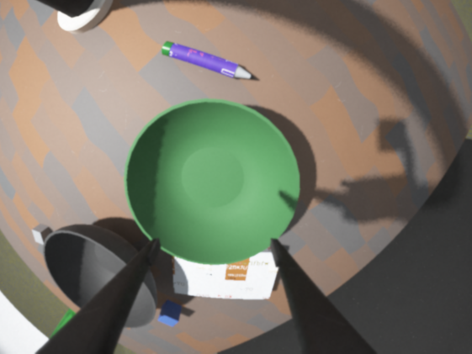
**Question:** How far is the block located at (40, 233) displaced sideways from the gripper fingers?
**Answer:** 12.3 inches to the left

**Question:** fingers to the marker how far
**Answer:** 7.1 inches

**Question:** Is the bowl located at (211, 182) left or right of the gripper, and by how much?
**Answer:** 0.6 inches to the left

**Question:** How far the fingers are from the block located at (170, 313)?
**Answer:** 11.0 inches

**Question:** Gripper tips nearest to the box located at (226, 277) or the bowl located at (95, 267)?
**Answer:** the box

